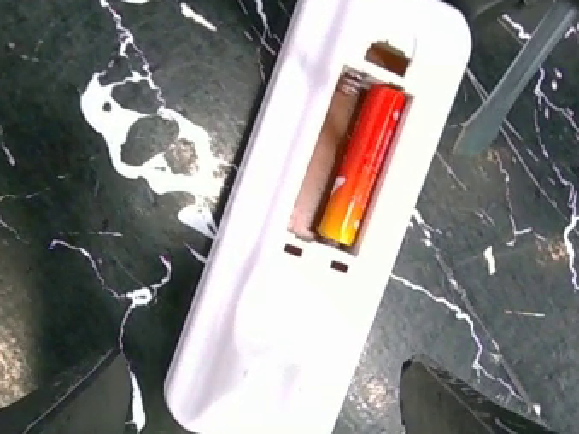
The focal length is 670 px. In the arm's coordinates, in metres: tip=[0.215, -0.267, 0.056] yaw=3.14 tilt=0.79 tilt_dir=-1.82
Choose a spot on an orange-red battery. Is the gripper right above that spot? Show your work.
Orange-red battery: pixel (381, 105)
Going straight down, the gripper lands at: (236, 345)
Gap right in the picture ~ 0.038 m
Gap up in the picture ~ 0.063 m
Picture right, in the arm's axes = (cos(yaw), sin(yaw)) = (cos(3.14), sin(3.14)) = (-1.000, 0.002)
Picture up, in the arm's axes = (-sin(yaw), cos(yaw)) = (-0.002, -1.000)
Move = gap right * picture right + gap up * picture up = 0.038 * (-1.000, 0.002) + 0.063 * (-0.002, -1.000) = (-0.038, -0.063) m
New position = tip + move = (0.215, -0.267) + (-0.038, -0.063) = (0.177, -0.330) m
Length of the move = sqrt((-0.038)**2 + (-0.063)**2) = 0.074 m
Lined up (within 0.02 m)? 0.074 >= 0.02, so no
